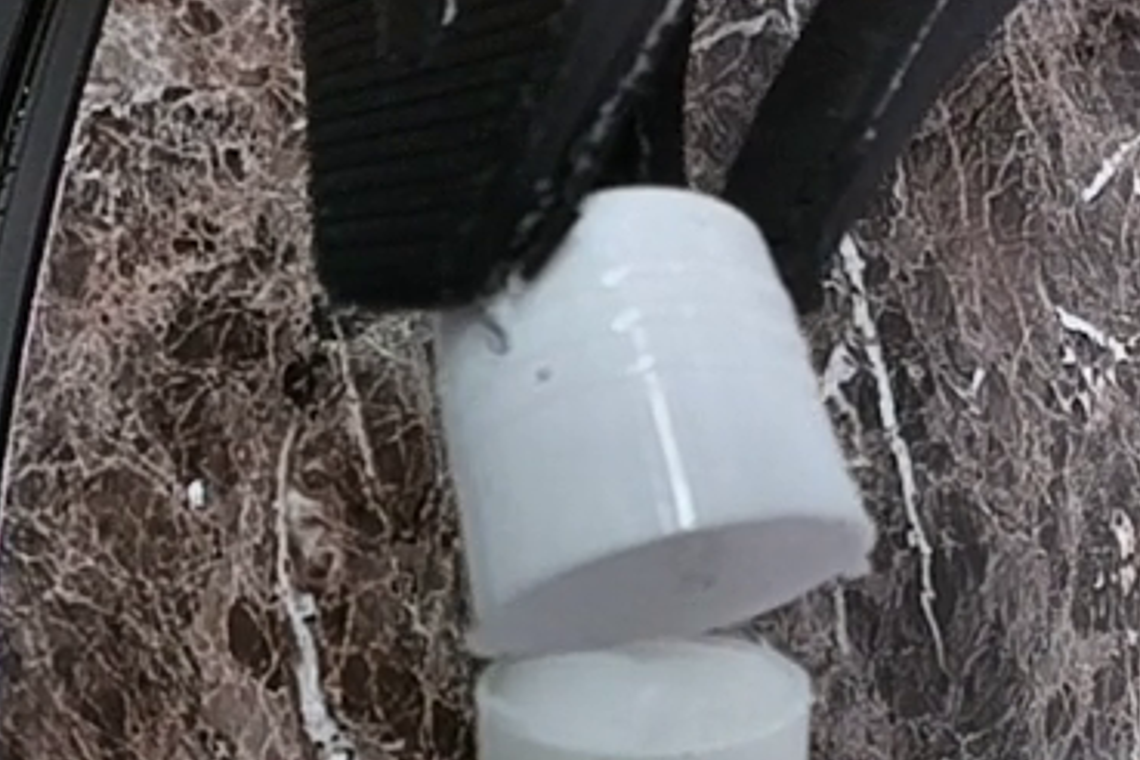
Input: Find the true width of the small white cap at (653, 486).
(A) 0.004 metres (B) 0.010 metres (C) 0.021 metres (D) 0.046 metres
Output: C
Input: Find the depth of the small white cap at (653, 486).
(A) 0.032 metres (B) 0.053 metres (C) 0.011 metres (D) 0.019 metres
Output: B
